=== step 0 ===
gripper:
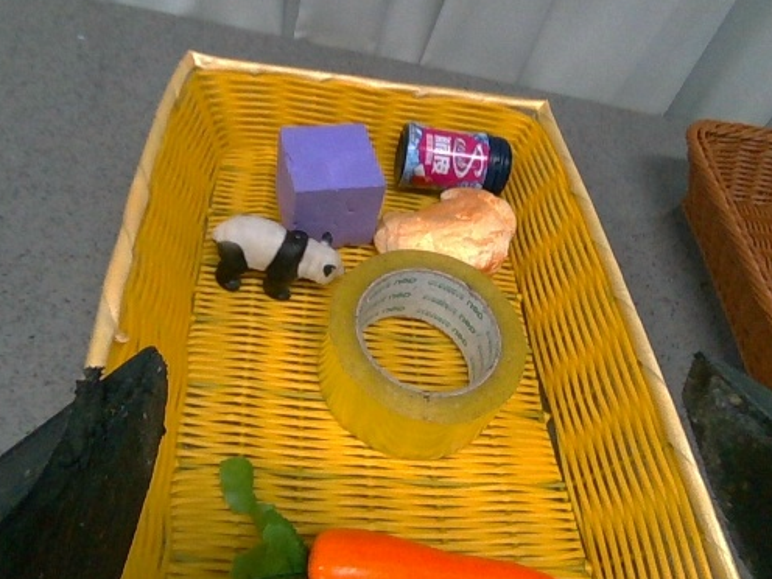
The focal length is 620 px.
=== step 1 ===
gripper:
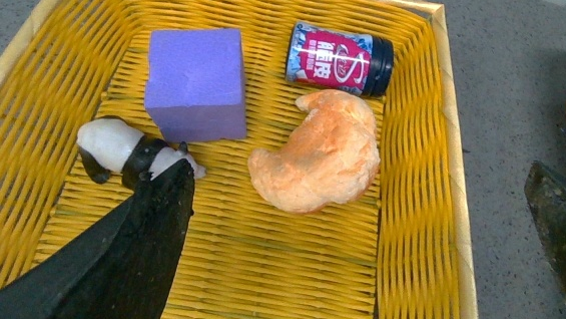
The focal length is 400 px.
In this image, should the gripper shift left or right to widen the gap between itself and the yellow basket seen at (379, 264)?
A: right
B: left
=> B
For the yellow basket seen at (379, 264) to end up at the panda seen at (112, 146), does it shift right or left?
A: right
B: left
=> B
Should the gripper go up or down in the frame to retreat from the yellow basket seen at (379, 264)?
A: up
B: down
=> A
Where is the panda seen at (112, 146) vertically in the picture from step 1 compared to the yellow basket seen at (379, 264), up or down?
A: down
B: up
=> B
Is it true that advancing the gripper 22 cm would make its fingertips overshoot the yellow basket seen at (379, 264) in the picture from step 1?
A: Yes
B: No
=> A
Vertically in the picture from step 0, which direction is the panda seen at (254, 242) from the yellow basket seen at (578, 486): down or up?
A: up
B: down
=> A
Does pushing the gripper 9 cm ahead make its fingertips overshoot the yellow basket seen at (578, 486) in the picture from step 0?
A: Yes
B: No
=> B
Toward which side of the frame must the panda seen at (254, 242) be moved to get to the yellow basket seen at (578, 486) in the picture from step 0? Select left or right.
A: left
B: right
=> B
